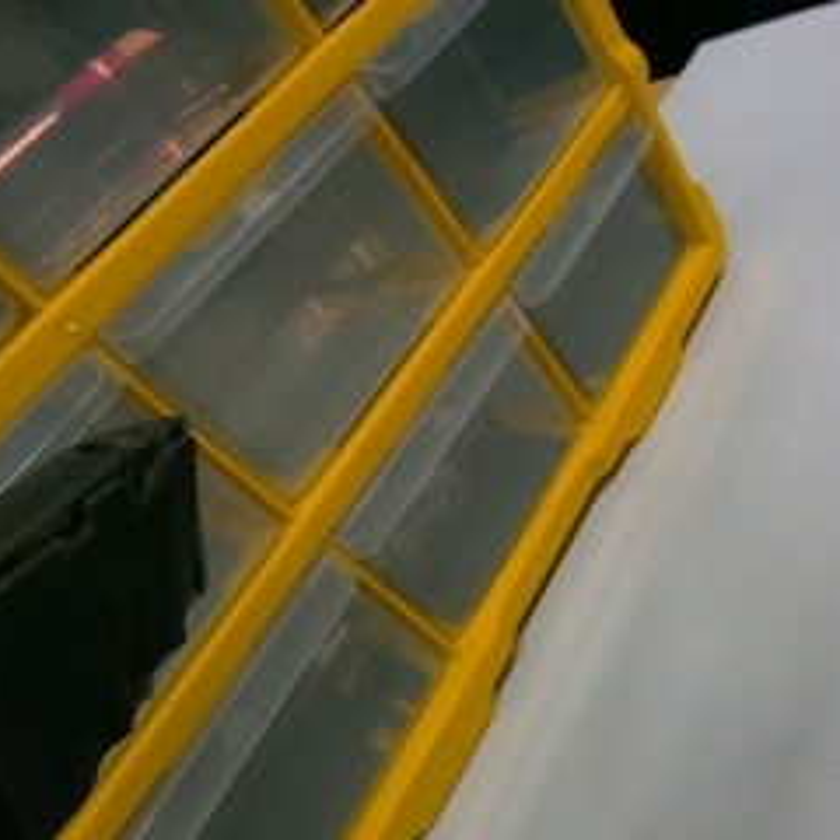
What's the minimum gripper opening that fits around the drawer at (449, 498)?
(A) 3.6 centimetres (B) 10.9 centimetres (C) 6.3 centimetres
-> B
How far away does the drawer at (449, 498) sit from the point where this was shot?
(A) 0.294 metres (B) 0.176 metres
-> A
